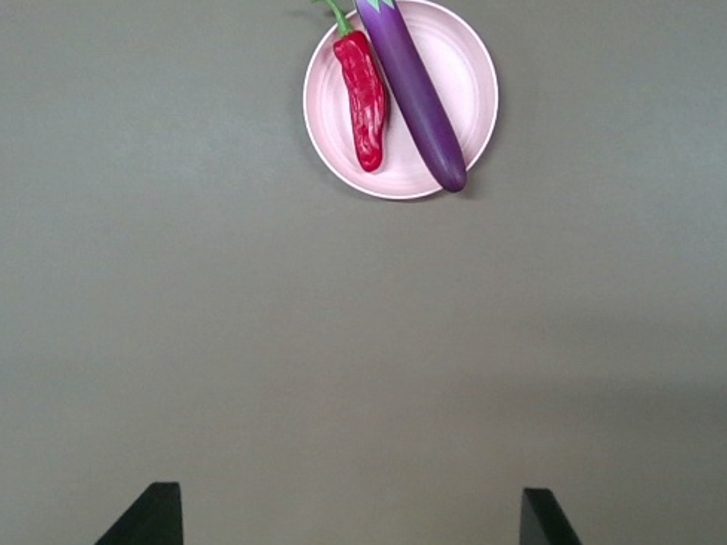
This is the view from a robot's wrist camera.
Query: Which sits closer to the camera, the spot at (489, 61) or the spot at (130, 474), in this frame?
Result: the spot at (489, 61)
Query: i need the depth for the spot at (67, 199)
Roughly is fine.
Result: 0.67 meters
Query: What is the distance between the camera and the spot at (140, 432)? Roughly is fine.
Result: 0.69 meters
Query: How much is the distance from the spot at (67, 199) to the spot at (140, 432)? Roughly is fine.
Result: 0.28 meters
